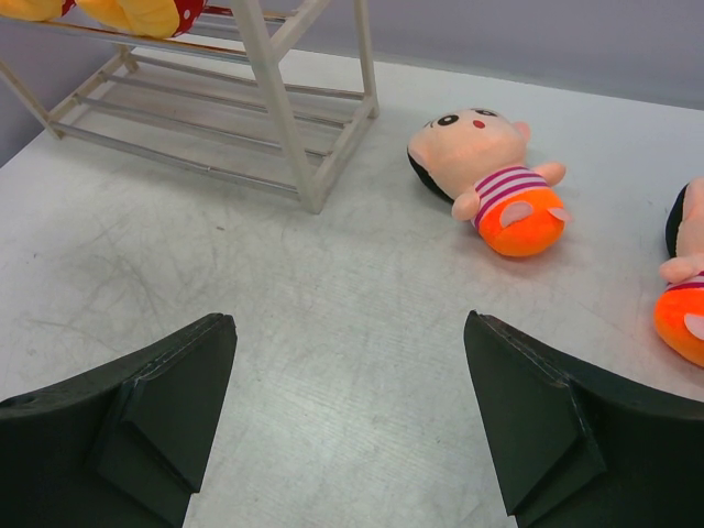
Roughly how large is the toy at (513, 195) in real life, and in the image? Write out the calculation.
True size: about 16.2 cm
Opposite edges: (442, 117), (554, 241)
Apparent size = sqrt((554 - 442)^2 + (241 - 117)^2) = 167 px
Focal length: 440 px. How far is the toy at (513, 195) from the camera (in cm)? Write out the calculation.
Depth = focal length * true size / apparent size = 440 * 16.2 / 167 = 42.7 cm
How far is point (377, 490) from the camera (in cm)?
33.5
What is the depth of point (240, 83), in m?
0.648
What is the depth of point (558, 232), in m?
0.386
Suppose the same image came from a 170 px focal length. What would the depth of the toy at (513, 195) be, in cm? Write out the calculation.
Depth = focal length * true size / apparent size = 170 * 16.2 / 167 = 16.5 cm
